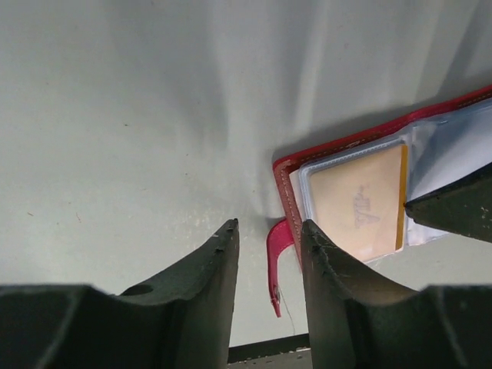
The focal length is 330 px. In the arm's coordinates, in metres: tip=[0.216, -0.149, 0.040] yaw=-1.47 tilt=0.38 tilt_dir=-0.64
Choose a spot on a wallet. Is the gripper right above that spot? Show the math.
Wallet: pixel (307, 171)
Where the gripper would land: (253, 187)
Error right in the image ≈ 0.027 m
Error up in the image ≈ 0.010 m
Image right, in the arm's axes = (cos(yaw), sin(yaw)) = (cos(-1.47), sin(-1.47)) = (0.101, -0.995)
Image up, in the arm's axes = (-sin(yaw), cos(yaw)) = (0.995, 0.101)
Move = error right × image right + error up × image up = 0.027 × (0.101, -0.995) + 0.010 × (0.995, 0.101) = (0.013, -0.026) m
Goal = tip + move = (0.216, -0.149) + (0.013, -0.026) = (0.229, -0.175) m
Distance to move = √(0.013² + (-0.026)²) = 0.029 m
Lined up (within 0.02 m)? 0.029 ≥ 0.02, so no
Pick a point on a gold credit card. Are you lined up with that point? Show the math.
Gold credit card: pixel (357, 187)
Where the gripper would land: (253, 187)
Error right in the image ≈ 0.058 m
Error up in the image ≈ -0.006 m
Image right, in the arm's axes = (cos(yaw), sin(yaw)) = (cos(-1.47), sin(-1.47)) = (0.101, -0.995)
Image up, in the arm's axes = (-sin(yaw), cos(yaw)) = (0.995, 0.101)
Move = error right × image right + error up × image up = 0.058 × (0.101, -0.995) + (-0.006) × (0.995, 0.101) = (0.000, -0.058) m
Goal = tip + move = (0.216, -0.149) + (0.000, -0.058) = (0.216, -0.207) m
Distance to move = √(0.000² + (-0.058)²) = 0.058 m
Lined up (within 0.02 m)? 0.058 ≥ 0.02, so no
